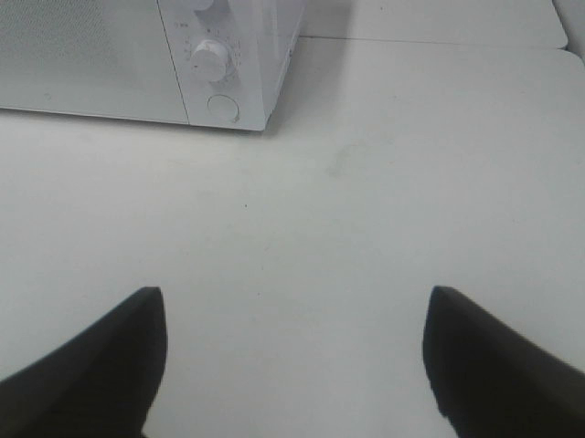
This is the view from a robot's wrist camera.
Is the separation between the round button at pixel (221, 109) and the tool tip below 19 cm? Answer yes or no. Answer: No.
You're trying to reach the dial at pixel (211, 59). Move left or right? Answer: Left.
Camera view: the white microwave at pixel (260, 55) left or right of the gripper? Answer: Left.
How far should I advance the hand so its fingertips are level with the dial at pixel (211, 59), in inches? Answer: 14.7 in.
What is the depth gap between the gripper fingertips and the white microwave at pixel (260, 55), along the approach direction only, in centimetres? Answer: 39.2 cm.
